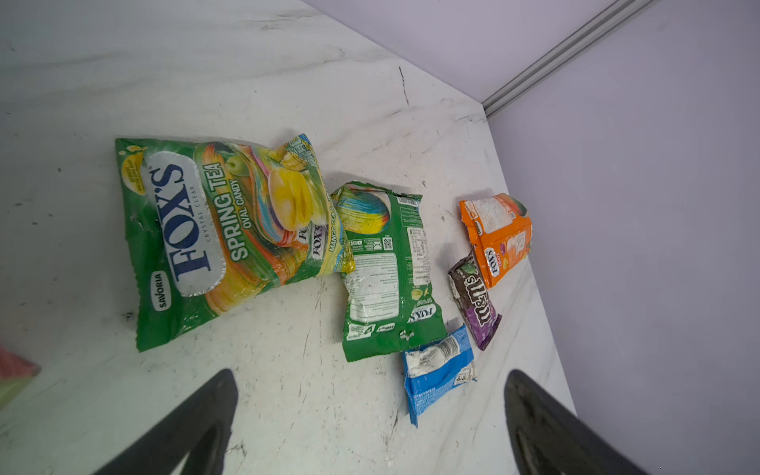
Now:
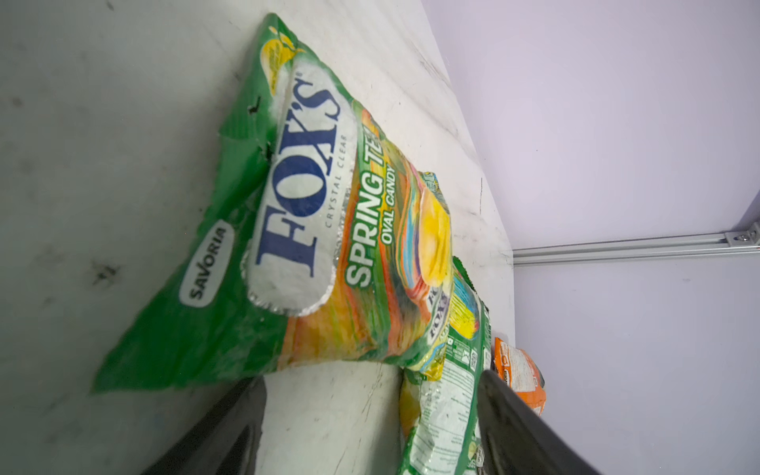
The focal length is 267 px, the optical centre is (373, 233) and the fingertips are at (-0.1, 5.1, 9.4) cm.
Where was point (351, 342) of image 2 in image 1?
[248, 286]
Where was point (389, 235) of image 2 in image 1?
[248, 222]
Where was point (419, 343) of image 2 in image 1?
[307, 263]
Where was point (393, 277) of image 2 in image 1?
[262, 242]
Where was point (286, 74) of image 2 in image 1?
[145, 171]
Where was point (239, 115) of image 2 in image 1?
[129, 225]
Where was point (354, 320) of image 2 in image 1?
[244, 276]
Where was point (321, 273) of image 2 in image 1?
[215, 265]
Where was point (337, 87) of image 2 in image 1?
[177, 151]
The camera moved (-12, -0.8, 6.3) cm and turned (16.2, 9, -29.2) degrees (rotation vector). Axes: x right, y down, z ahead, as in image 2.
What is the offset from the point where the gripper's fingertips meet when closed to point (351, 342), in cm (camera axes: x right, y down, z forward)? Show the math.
In image 1: (248, 286)
Lens distortion: small
With the camera's turn undone = (248, 286) rotated by (-16.2, -9, 29.2) degrees = (150, 283)
Shift in x = 150 − 351 = -201 px
Pixels from centre = 150 − 373 = -223 px
Depth = (focal length × move right − pixels from centre × move ahead) / shift = (267 × (-12) − (-223) × 6.3) / (-201) = (-3204 − (-1404.9)) / (-201) = -1799.1 / (-201) = 9.0 cm
Right of the camera ≈ -0.7 cm
Down from the camera ≈ 3.4 cm
From the fingertips = (right, down, depth) − fingertips = (-0.7, 3.4, 9.0) − (-0.1, 5.1, 9.4) = (-0.6, -1.7, -0.4) cm
Between the fingers? maybe
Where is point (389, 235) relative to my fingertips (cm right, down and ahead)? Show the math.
In image 1: (248, 222)
Lens distortion: small
With the camera's turn undone = (248, 222) rotated by (-16.2, -9, 29.2) degrees = (199, 221)
Shift in x = 199 − 389 = -190 px
Pixels from centre = 199 − 373 = -174 px
Depth = (focal length × move right − pixels from centre × move ahead) / shift = (267 × (-12) − (-174) × 6.3) / (-190) = (-3204 − (-1096.2)) / (-190) = -2107.8 / (-190) = 11.1 cm
Right of the camera = (x − centre x) × depth / focal length = (389 − 373) × 11.1 / 267 = 0.7 cm
Down from the camera = (y − centre y) × depth / focal length = (235 − 233) × 11.1 / 267 = 0.1 cm
From the fingertips = (right, down, depth) − fingertips = (0.7, 0.1, 11.1) − (-0.1, 5.1, 9.4) = (0.8, -5.0, 1.7) cm
Between the fingers? no
